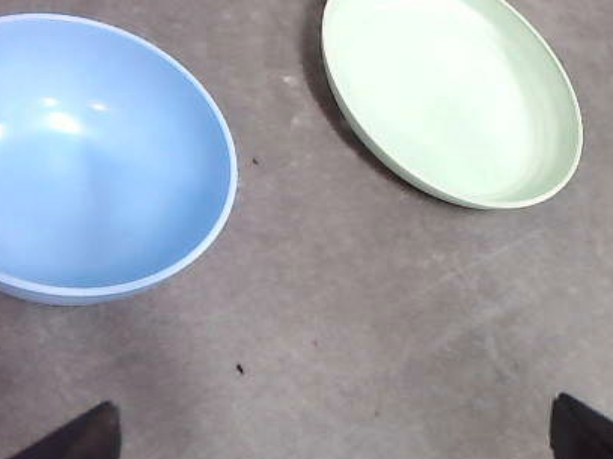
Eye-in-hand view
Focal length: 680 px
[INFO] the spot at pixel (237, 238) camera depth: 36 cm
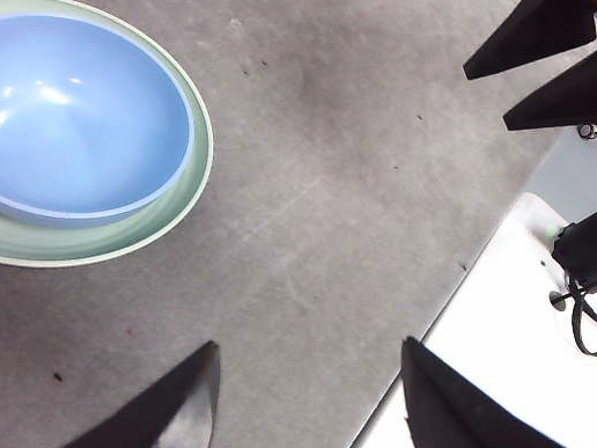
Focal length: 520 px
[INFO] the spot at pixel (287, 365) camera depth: 34 cm
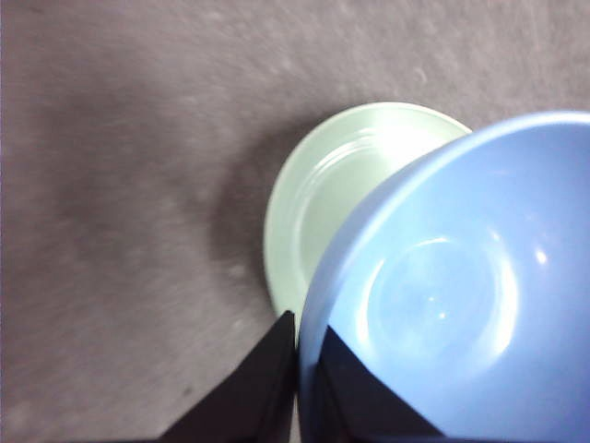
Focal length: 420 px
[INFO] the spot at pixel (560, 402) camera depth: 15 cm
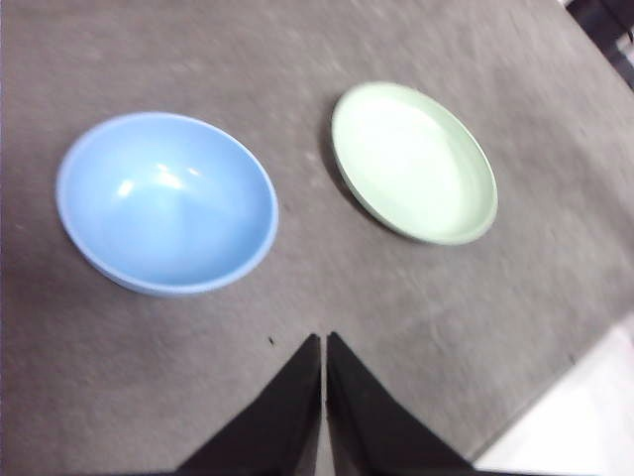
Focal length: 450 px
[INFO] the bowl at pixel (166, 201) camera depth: 34 cm
